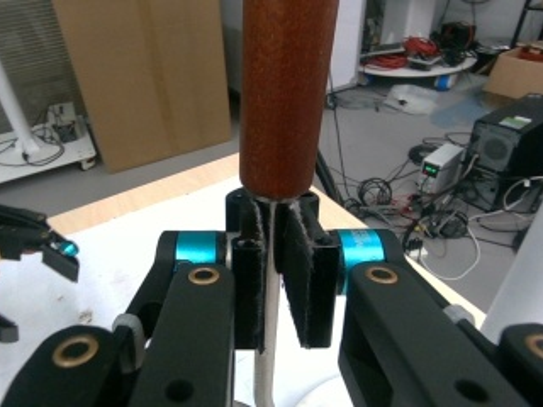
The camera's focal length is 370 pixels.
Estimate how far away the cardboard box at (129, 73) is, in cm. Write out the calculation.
True size ≈ 71.5 cm
Edge pixels: (80, 87), (220, 49)
Size in the image = sqrt((220 - 80)^2 + (87 - 49)^2) = 145 px
Distance = focal length * true size / size in the image = 370 * 71.5 / 145 = 182.4 cm
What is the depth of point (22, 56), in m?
2.144
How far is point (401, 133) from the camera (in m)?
2.098
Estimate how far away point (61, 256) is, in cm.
32.9
